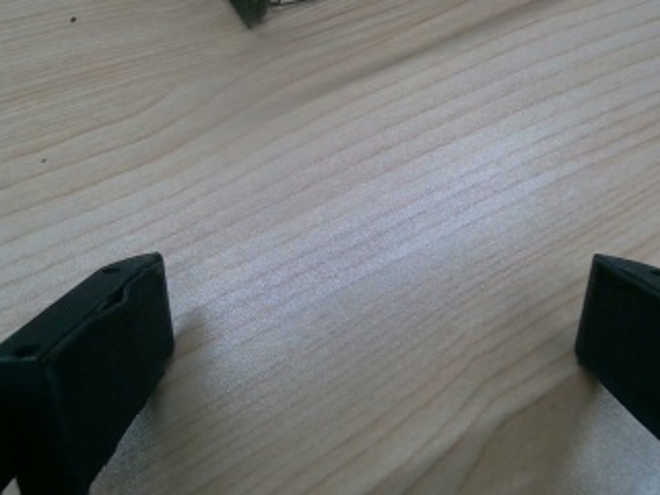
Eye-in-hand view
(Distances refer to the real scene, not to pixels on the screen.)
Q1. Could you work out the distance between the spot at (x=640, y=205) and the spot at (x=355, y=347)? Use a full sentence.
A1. The actual distance between the spot at (x=640, y=205) and the spot at (x=355, y=347) is close to 8.4 cm.

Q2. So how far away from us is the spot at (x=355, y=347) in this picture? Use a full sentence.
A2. The z-distance from the camera to the spot at (x=355, y=347) is 9.9 cm.

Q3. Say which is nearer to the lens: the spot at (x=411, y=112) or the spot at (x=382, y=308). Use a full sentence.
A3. The nearer to the camera, of the spot at (x=411, y=112) and the spot at (x=382, y=308), is the spot at (x=382, y=308).

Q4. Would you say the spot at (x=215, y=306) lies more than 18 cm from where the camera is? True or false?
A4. false

